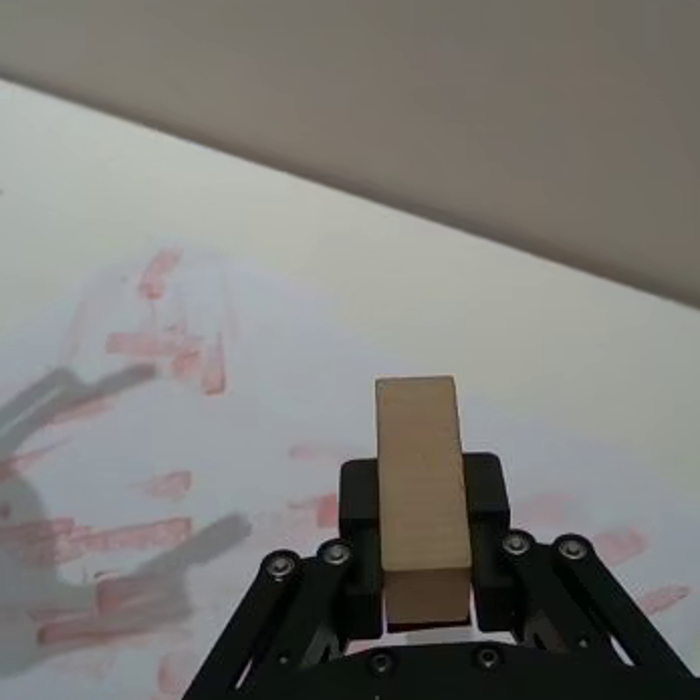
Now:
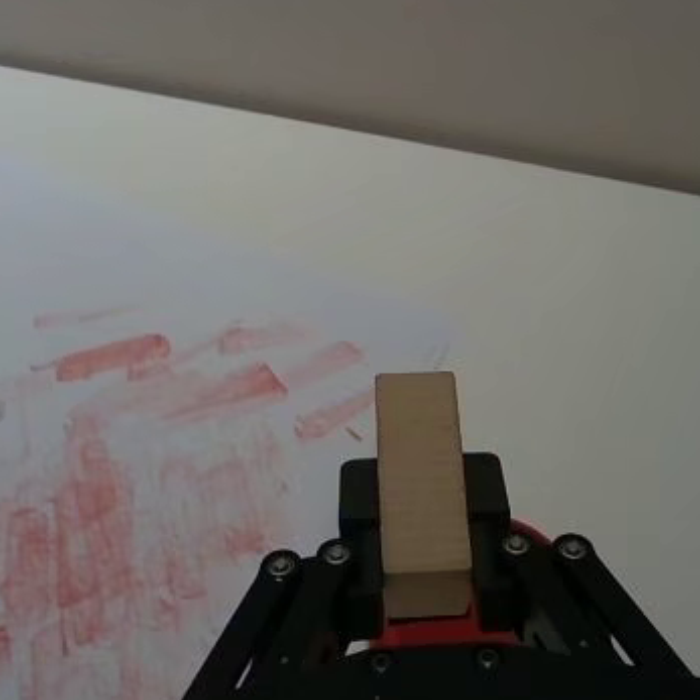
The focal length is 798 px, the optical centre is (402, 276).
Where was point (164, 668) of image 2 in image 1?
out of view
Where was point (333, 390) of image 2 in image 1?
hidden
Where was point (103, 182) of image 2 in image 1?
[351, 302]
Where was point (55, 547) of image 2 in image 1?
out of view
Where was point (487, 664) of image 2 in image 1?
on the gripper
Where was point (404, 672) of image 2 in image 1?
on the gripper
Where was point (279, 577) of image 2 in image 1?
on the gripper
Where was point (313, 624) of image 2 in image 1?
on the gripper
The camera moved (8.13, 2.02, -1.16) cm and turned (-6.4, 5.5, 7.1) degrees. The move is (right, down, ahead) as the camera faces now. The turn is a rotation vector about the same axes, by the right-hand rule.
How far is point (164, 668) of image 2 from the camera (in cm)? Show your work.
Same point in image 1: out of view, so can't triangulate
Depth ~ 23.9 cm
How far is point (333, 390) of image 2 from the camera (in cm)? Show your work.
Same point in image 1: hidden, so can't triangulate
Depth ~ 29.3 cm
